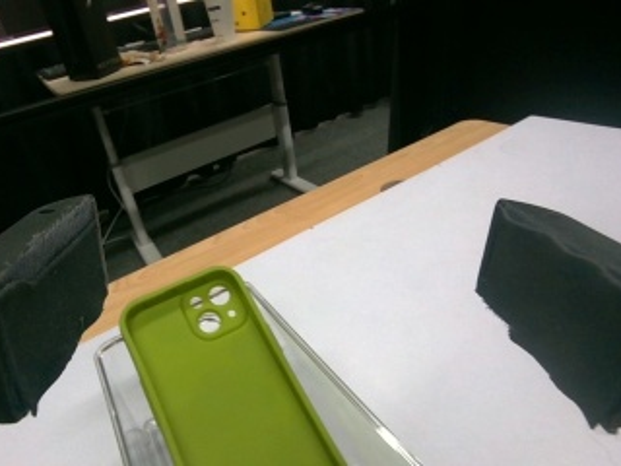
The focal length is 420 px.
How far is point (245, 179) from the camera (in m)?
2.141
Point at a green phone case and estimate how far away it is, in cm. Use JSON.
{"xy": [235, 412], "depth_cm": 22.2}
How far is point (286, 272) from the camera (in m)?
0.389
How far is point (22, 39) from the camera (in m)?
1.277
